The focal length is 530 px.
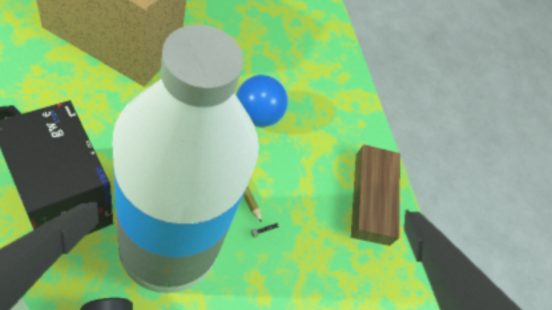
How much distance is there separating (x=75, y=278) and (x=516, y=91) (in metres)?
1.440

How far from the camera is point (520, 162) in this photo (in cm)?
136.8

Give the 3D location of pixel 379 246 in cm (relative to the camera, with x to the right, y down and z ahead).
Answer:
(8.2, 7.3, 41.6)

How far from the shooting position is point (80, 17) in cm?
40.6

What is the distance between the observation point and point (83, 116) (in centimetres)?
41.3

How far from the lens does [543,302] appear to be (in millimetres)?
1179

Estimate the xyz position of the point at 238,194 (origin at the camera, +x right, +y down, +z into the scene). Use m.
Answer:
(-0.018, 0.019, 0.259)

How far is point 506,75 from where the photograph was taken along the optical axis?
4.991ft

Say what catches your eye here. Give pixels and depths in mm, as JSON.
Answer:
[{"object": "bottle", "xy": [182, 161], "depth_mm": 226}, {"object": "box", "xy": [53, 164], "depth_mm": 320}, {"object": "block", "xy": [377, 196], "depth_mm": 416}, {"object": "ball", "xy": [264, 100], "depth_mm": 410}]

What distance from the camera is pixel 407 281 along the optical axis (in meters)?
0.407

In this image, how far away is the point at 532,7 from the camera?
5.629 feet

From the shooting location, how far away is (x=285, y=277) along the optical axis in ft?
1.270
